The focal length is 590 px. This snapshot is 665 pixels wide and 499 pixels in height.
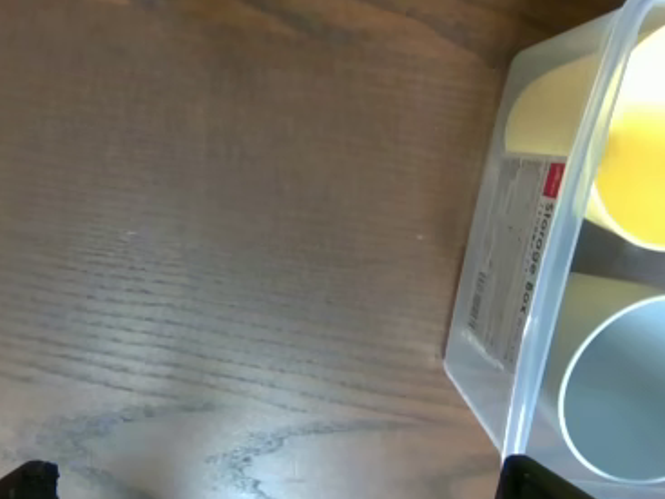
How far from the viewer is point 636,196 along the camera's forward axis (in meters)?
0.250

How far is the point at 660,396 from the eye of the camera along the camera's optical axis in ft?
0.821

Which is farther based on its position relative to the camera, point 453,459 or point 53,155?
point 453,459

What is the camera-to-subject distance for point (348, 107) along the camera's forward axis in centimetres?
27.6

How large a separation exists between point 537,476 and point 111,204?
0.224 m

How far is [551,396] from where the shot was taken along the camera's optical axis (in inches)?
8.59

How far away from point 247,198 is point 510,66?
135 mm

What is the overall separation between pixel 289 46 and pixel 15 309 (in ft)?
0.579

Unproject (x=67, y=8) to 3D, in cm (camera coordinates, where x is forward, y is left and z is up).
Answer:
(24.4, 11.3, 10.3)

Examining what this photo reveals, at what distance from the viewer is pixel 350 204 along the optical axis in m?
0.285

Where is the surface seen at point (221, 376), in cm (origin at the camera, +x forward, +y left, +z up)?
(29.0, 5.6, -6.4)

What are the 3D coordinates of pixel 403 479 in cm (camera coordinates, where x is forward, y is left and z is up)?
(32.1, -3.8, -12.6)

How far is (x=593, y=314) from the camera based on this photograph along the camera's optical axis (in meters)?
0.221

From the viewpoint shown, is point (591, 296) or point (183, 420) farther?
point (183, 420)

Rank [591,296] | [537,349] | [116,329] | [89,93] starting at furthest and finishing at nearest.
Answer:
[116,329]
[89,93]
[591,296]
[537,349]

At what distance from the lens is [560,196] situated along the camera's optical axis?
0.663ft

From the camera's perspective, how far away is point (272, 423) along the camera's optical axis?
300 millimetres

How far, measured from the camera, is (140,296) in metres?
0.274

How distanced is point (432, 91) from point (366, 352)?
13.0 centimetres

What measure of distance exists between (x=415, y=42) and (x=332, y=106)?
4.7cm

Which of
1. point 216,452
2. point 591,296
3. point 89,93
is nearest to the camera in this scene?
point 591,296

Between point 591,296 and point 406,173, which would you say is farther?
point 406,173

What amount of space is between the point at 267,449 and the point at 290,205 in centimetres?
12.8
